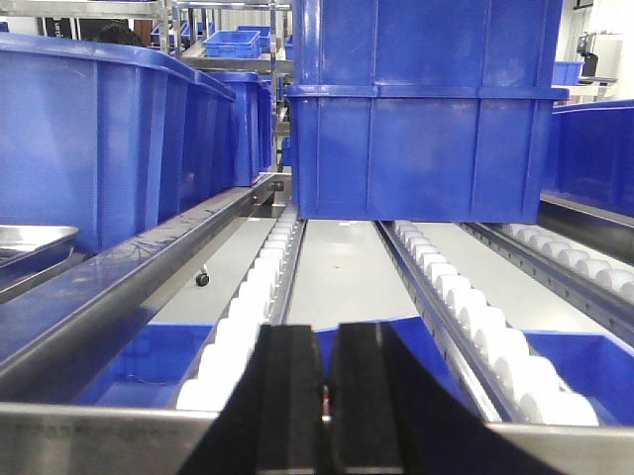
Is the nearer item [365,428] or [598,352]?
[365,428]

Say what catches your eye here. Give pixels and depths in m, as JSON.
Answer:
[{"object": "white roller tracks", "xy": [456, 297], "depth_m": 0.371}]

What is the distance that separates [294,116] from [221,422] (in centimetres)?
58.2

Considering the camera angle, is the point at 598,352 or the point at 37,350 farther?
the point at 598,352

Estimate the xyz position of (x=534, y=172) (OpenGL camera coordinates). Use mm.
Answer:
(280, 61, -634)

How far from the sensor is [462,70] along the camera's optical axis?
0.605 meters

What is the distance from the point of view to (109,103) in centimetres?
38.5

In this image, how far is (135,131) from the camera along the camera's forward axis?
39.6 cm

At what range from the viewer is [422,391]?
8.4 cm

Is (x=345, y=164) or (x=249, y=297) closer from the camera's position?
(x=249, y=297)

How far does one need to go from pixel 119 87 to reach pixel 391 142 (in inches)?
13.71

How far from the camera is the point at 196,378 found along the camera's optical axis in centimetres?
23.4

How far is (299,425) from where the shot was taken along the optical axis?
77 mm

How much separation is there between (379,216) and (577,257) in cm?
25.0

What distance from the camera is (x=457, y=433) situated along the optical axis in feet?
0.234

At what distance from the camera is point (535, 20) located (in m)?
0.599

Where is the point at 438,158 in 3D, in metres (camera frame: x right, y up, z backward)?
(0.156, 0.079, -0.629)
